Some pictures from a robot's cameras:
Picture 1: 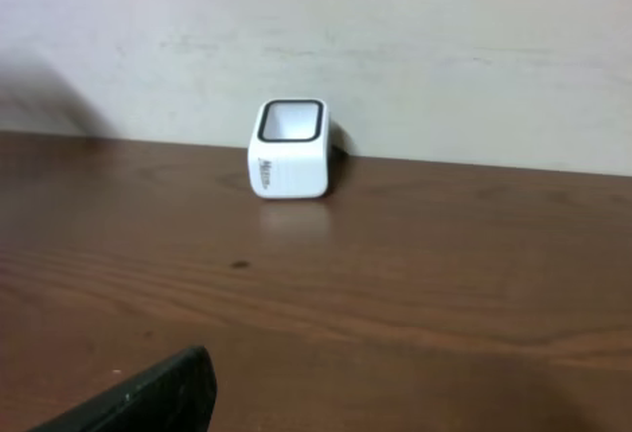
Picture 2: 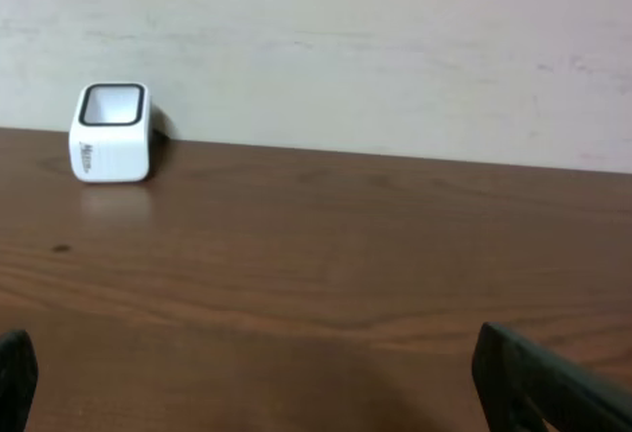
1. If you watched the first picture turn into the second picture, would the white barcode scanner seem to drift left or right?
left
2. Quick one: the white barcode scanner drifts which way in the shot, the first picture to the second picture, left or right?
left
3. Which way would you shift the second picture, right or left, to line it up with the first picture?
right
